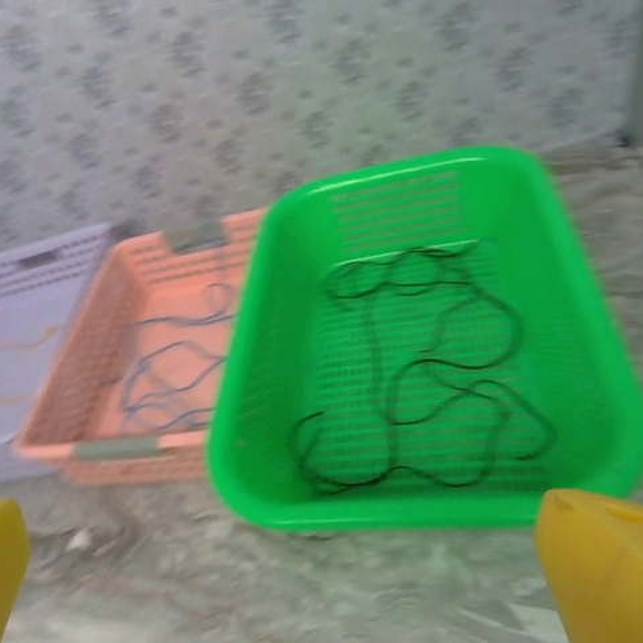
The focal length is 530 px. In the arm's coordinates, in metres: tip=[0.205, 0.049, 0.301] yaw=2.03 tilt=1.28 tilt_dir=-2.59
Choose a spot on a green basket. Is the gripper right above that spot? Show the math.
Green basket: at (429, 371)
Going straight down, the gripper lands: below the image
Error right in the image ≈ 0.045 m
Error up in the image ≈ 0.259 m
Image right, in the arm's axes = (cos(yaw), sin(yaw)) = (cos(2.03), sin(2.03)) = (-0.443, 0.896)
Image up, in the arm's axes = (-sin(yaw), cos(yaw)) = (-0.896, -0.443)
Move = error right × image right + error up × image up = 0.045 × (-0.443, 0.896) + 0.259 × (-0.896, -0.443) = (-0.252, -0.074) m
Target = tip + move = (0.205, 0.049) + (-0.252, -0.074) = (-0.047, -0.025) m
Distance to move = √((-0.252)² + (-0.074)²) = 0.263 m
Lined up (within 0.02 m)? 0.263 ≥ 0.02, so no
